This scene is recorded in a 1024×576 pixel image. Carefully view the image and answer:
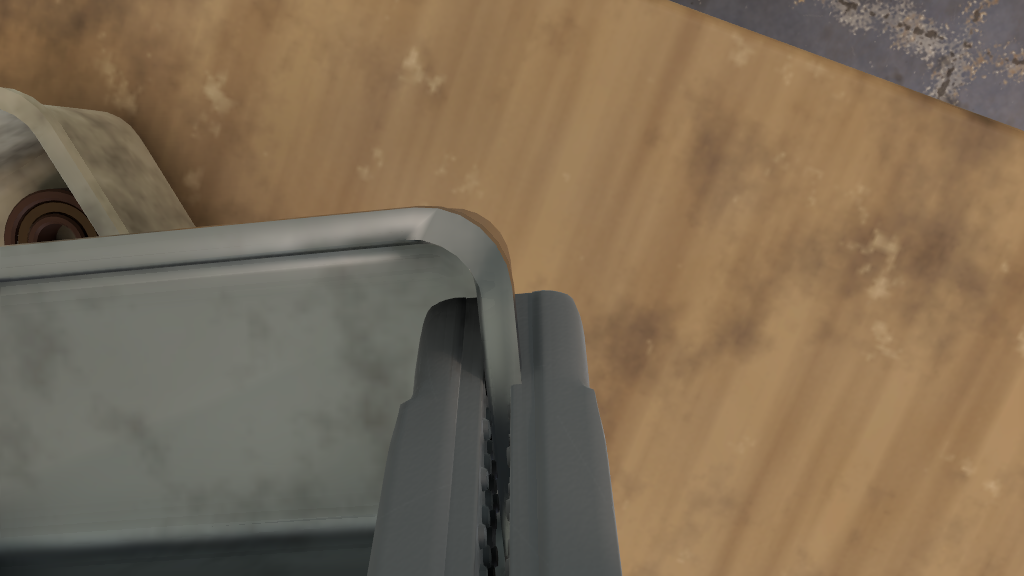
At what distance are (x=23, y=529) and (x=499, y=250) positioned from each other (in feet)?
0.382

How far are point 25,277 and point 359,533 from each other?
0.071 meters

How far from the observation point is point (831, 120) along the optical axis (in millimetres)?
220

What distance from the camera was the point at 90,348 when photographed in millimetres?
145

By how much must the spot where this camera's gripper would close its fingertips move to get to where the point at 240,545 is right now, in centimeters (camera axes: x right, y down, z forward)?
(-5.0, 4.1, 1.5)

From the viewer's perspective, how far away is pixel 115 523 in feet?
0.493

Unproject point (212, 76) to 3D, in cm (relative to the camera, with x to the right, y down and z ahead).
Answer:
(-8.8, -6.2, 22.8)

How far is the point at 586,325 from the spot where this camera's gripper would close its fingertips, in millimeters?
106

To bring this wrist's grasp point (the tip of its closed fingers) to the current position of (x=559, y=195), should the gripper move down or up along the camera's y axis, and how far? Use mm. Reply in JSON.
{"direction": "up", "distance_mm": 35}

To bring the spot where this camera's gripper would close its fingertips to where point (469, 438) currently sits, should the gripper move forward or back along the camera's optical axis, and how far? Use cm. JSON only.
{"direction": "back", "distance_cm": 2.9}

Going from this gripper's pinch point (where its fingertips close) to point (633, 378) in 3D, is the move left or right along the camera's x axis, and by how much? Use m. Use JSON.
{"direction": "right", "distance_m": 0.038}

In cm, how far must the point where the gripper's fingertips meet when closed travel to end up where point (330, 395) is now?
3.7

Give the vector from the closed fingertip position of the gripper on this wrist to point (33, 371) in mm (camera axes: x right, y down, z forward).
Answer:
(-89, 8, 16)

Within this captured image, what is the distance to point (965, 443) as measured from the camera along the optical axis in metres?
0.233

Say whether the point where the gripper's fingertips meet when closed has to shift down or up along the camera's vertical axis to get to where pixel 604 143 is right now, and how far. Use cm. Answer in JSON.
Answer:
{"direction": "up", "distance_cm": 4.9}

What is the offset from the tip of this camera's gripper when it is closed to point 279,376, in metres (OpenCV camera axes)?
(-0.042, 0.009, 0.013)

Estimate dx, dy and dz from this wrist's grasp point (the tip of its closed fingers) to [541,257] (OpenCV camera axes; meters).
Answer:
(0.010, -0.016, 0.101)

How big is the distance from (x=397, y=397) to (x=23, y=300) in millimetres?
72

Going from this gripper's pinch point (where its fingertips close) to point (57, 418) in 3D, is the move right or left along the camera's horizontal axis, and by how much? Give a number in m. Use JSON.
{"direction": "left", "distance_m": 0.085}

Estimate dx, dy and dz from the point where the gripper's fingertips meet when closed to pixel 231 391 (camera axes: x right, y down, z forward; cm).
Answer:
(-5.1, 1.2, 1.4)
